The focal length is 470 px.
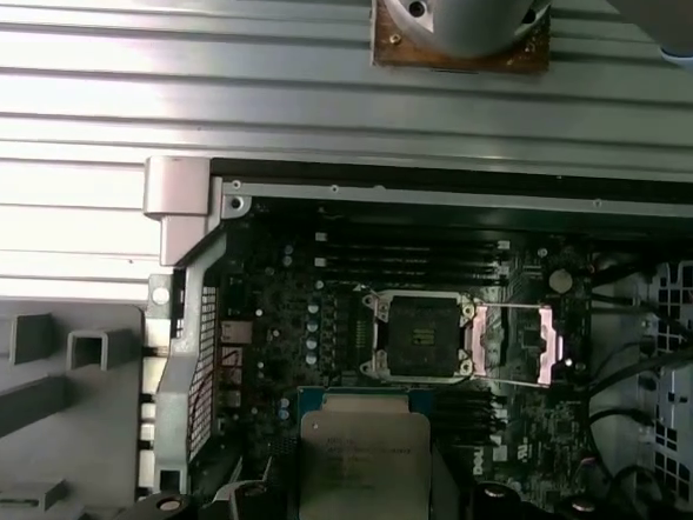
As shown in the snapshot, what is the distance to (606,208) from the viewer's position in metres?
0.245

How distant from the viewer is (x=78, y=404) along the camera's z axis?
38.2 centimetres

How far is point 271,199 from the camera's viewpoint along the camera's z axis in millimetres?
246

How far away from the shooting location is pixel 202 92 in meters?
0.411

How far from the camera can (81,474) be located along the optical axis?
0.378 m

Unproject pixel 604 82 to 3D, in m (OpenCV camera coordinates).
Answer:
(0.234, -0.161, 0.430)

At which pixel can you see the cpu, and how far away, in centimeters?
(365,471), 14.8 centimeters

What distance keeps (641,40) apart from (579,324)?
0.269 m

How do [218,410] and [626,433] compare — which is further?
[626,433]

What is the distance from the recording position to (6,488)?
1.224 ft

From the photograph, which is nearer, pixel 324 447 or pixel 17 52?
pixel 324 447

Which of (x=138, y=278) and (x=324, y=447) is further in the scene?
(x=138, y=278)

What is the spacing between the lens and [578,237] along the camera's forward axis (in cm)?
39.5

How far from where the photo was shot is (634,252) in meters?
0.414

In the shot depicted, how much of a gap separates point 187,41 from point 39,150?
16.0 cm

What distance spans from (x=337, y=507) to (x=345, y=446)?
0.77 inches

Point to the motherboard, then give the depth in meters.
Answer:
[281, 340], 0.378 meters

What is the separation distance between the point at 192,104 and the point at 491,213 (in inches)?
11.02

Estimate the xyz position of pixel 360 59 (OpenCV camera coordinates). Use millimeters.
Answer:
(12, -179, 421)
